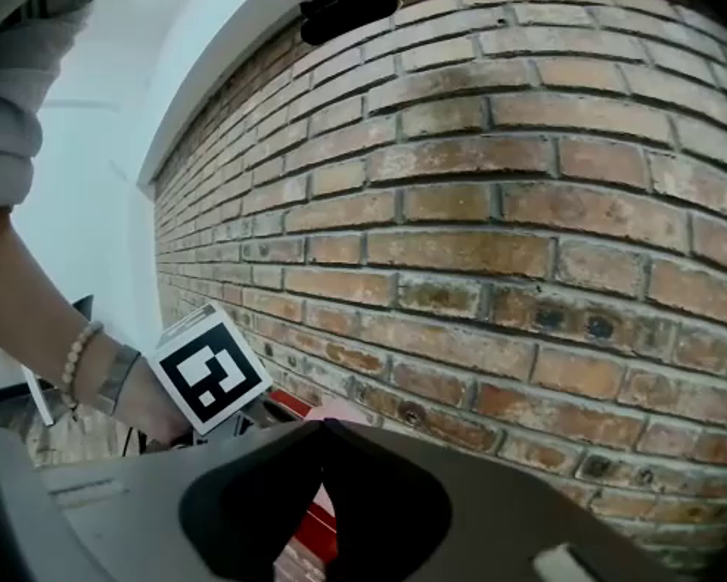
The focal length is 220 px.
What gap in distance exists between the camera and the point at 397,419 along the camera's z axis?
33.0cm

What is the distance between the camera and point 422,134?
0.905 ft

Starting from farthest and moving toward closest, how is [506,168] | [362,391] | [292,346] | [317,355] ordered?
1. [292,346]
2. [317,355]
3. [362,391]
4. [506,168]

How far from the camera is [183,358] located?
0.111m

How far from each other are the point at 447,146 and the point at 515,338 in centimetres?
24.7

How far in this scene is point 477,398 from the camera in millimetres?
267

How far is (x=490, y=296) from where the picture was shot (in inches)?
10.07

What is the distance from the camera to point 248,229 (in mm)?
499

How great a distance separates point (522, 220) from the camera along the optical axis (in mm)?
230

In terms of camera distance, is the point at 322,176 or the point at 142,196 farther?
the point at 142,196

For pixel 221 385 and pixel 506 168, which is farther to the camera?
pixel 506 168

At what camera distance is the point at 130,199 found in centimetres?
104.5

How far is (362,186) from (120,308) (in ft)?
6.184

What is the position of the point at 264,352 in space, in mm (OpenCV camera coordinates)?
(-247, 154, 508)

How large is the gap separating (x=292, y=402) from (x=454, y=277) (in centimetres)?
38.2

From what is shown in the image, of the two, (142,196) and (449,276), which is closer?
(449,276)

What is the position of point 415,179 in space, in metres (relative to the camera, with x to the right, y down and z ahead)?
(0.071, -0.150, 0.290)

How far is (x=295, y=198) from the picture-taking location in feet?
1.330

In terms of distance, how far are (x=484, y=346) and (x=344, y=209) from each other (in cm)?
28.2

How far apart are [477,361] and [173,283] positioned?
1358mm

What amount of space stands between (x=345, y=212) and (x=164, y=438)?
1.193 ft

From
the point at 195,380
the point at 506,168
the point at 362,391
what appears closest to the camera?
the point at 195,380

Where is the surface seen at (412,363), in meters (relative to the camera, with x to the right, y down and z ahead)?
(0.072, 0.103, 0.313)
